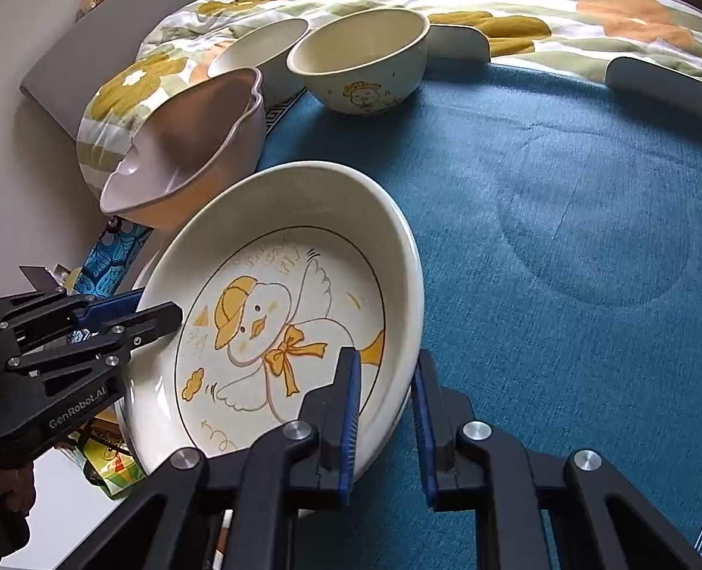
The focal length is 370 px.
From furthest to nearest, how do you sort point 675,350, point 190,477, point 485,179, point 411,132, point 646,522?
1. point 411,132
2. point 485,179
3. point 675,350
4. point 190,477
5. point 646,522

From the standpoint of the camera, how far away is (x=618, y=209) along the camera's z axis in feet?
0.559

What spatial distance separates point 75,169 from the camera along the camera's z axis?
0.971 m

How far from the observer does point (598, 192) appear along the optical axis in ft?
0.587

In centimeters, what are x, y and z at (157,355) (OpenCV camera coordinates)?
(-11.0, 4.0, 18.4)

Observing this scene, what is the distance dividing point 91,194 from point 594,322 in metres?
1.437

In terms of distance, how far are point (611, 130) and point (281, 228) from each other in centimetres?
23.2

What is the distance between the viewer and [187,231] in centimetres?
19.9

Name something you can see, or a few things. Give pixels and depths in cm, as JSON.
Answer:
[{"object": "blue tablecloth", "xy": [589, 219], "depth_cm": 17.5}, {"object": "duck plate", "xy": [275, 315], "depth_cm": 16.9}, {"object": "flowered quilt", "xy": [559, 5], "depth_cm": 53.8}]

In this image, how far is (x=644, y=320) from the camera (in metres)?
0.141

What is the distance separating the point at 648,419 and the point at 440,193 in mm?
175

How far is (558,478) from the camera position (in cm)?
6.4

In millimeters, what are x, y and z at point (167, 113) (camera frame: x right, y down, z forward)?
(-179, -160, 291)

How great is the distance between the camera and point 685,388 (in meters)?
0.118

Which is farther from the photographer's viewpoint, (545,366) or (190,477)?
(545,366)

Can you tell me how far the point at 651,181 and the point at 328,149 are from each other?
232 millimetres

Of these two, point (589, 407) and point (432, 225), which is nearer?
point (589, 407)

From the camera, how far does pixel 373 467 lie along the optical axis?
0.521 feet
